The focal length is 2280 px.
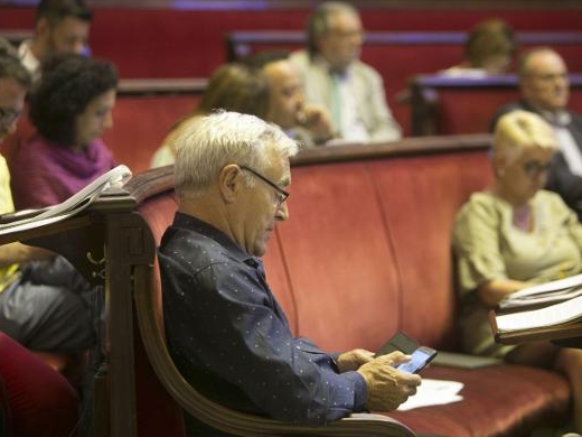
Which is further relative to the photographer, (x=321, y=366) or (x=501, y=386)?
(x=501, y=386)

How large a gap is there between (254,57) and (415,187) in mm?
2434

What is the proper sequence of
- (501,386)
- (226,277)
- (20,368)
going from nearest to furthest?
(226,277), (20,368), (501,386)

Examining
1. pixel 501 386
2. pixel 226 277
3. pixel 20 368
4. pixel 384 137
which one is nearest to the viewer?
pixel 226 277

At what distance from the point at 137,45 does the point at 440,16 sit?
2.42m

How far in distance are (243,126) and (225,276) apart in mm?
389

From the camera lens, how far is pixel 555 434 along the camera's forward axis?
254 inches

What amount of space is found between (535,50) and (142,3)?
9.84 ft

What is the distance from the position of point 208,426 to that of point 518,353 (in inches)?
93.8

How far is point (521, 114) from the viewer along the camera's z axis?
7.36 m

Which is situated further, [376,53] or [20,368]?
[376,53]

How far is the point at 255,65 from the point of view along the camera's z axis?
30.8ft

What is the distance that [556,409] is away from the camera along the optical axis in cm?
634

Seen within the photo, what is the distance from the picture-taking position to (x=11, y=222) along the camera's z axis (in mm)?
4776

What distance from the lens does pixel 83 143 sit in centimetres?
721

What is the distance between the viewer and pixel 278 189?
15.1 feet

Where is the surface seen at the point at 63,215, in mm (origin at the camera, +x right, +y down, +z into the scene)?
(-418, -5, 4177)

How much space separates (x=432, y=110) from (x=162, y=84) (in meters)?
1.56

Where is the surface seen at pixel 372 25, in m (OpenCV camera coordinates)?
(0.51, -1.21, 14.28)

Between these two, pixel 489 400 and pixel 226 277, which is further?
pixel 489 400

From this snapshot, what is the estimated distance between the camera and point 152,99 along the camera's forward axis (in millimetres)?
9417

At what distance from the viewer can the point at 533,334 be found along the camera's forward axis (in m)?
5.01

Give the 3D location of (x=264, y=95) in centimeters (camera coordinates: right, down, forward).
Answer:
(-9, -44, 816)
